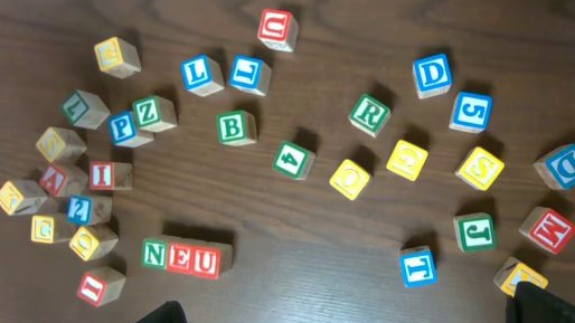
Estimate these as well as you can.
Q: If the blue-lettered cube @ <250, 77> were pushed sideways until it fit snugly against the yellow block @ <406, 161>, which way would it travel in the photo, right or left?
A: Right.
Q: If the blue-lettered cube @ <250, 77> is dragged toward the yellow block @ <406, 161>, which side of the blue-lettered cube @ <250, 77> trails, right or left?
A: Left.
